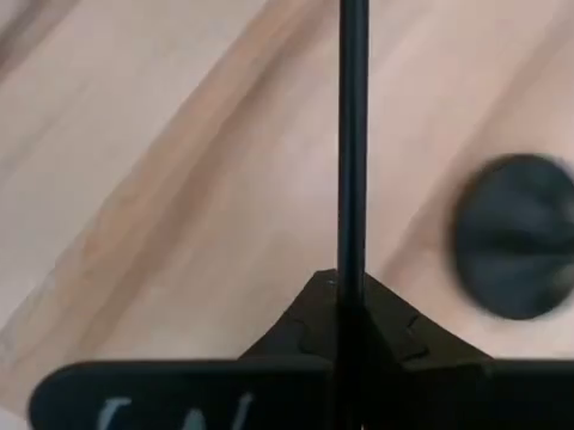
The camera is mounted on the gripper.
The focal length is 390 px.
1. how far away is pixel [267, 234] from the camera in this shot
About 135 millimeters.
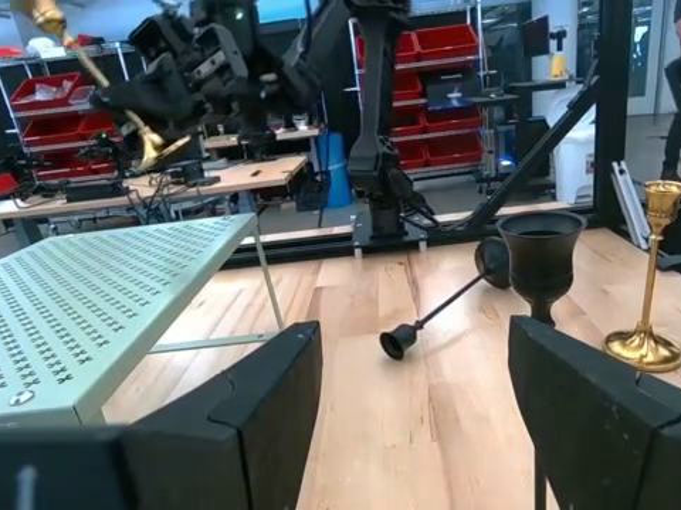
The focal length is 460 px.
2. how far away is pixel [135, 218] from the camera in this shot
About 2180 millimeters.
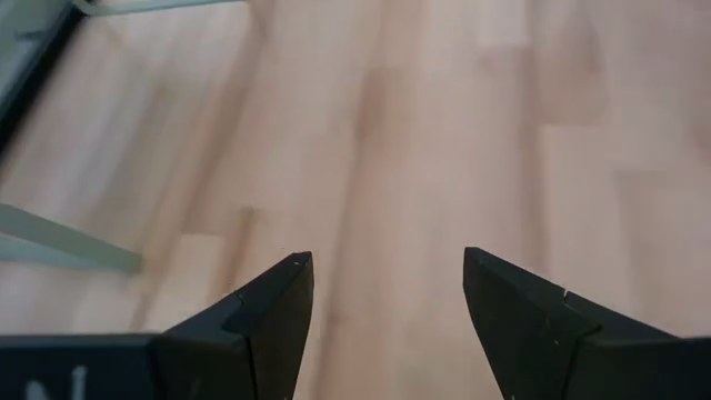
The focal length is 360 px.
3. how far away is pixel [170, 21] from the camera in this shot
About 408 millimeters.
